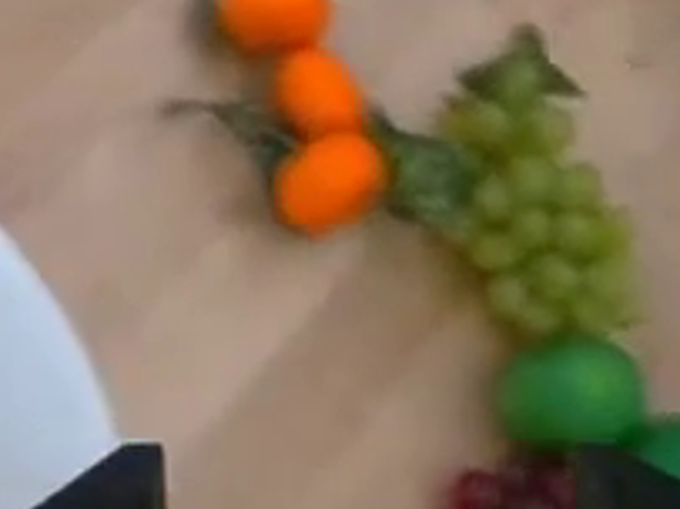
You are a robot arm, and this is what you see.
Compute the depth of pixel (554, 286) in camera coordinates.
roughly 448mm
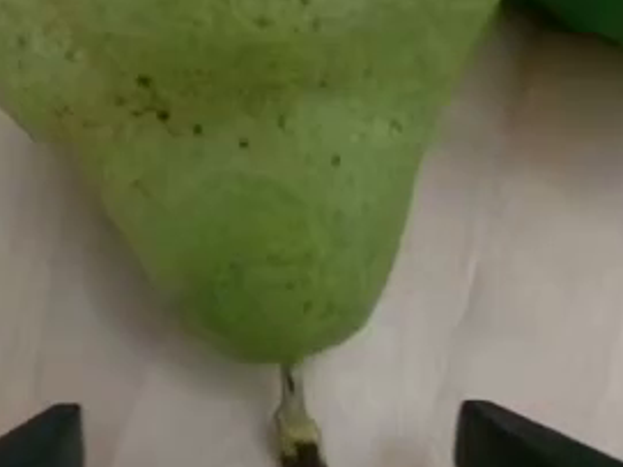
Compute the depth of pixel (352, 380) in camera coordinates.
roughly 125mm
